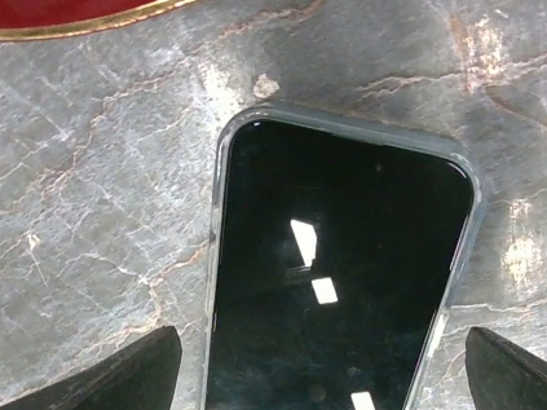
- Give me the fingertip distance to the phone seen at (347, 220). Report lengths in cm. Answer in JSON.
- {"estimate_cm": 4}
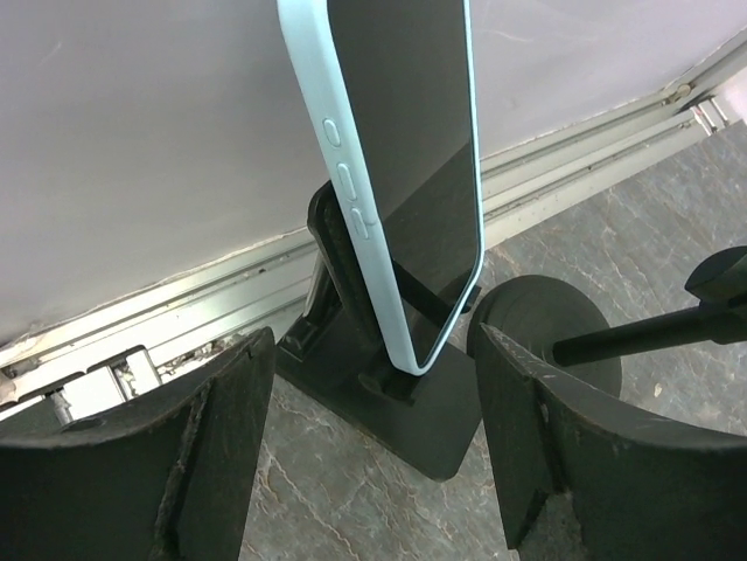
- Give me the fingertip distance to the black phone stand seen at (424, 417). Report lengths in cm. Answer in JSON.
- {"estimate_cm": 11}
